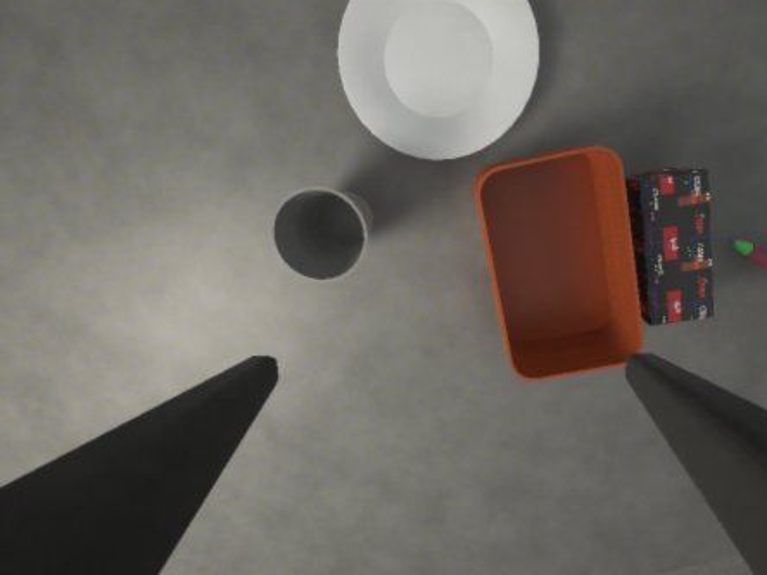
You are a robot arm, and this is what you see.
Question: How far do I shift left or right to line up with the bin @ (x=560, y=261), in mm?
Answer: right: 115 mm

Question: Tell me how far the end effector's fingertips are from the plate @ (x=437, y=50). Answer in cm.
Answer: 37.6 cm

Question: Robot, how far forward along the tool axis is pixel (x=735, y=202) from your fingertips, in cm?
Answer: 34.7 cm

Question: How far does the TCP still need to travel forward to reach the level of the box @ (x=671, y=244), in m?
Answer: 0.285 m

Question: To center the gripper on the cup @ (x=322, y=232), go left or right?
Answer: left

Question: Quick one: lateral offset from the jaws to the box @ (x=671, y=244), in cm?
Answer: right: 19.5 cm

